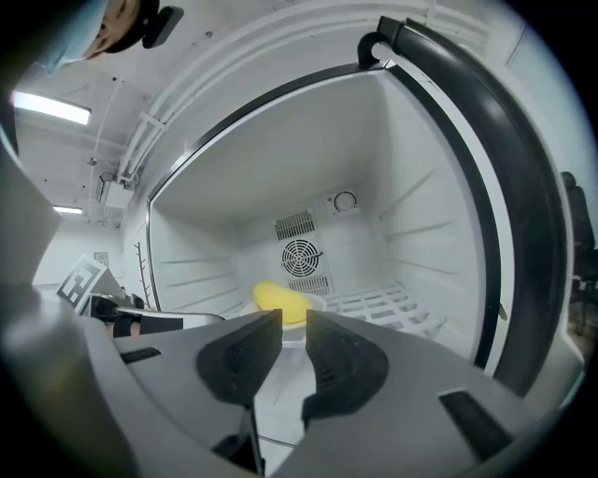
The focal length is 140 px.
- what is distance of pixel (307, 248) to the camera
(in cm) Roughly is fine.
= 30
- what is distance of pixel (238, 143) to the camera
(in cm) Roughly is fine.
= 14
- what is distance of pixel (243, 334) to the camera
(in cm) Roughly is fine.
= 7
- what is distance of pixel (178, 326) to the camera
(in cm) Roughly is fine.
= 8
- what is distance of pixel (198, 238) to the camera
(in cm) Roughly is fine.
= 26
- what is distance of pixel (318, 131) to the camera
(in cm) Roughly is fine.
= 14
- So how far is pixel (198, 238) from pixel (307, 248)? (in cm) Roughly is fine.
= 23
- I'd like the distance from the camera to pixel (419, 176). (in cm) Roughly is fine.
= 10
